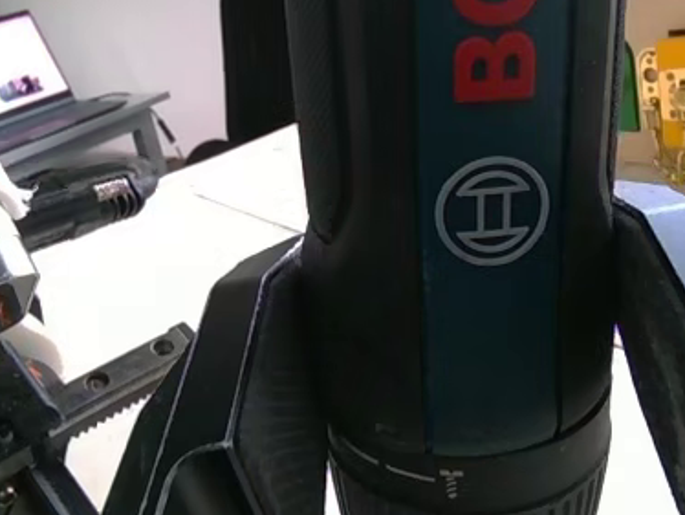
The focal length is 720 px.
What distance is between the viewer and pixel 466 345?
0.08m

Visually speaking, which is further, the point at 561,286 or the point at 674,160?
the point at 674,160

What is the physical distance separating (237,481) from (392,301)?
2.3 centimetres

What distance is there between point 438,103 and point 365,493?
0.162 ft

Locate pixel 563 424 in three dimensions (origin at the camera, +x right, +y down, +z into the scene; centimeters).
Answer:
(2.5, 1.9, 8.2)

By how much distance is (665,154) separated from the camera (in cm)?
45.1

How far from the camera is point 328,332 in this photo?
0.268 feet

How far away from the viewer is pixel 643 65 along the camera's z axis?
43.8 centimetres

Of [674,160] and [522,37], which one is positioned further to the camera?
[674,160]

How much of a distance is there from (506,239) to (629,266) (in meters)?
0.02

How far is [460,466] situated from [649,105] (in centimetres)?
42.6

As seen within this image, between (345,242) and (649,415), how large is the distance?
3.8 cm

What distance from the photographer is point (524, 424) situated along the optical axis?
80 millimetres

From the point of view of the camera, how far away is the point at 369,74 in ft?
0.21

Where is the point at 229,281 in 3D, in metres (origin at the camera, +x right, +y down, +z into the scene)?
(-0.013, 0.003, 0.084)

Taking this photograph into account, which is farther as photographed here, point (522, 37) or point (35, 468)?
point (35, 468)

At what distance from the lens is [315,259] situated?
3.15 inches

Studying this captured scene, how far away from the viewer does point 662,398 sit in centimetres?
7.0

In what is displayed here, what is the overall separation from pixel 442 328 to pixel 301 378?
18 mm

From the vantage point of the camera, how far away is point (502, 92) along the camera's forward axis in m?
0.06

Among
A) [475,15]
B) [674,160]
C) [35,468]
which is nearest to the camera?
[475,15]

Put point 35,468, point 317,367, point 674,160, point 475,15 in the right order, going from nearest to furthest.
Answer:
point 475,15, point 317,367, point 35,468, point 674,160

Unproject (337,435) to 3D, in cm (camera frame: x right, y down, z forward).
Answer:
(0.0, 2.1, 8.7)
